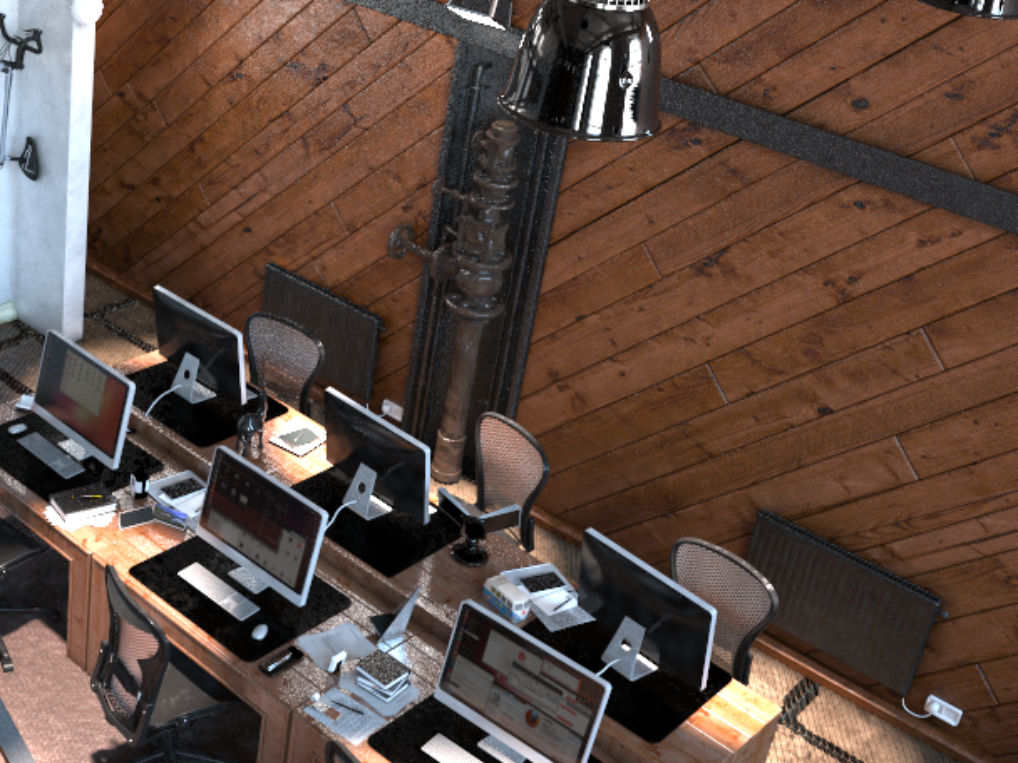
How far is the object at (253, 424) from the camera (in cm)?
798.4
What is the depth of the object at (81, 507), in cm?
733.7
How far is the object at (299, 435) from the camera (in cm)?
817.2
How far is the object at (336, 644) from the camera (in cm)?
665.3
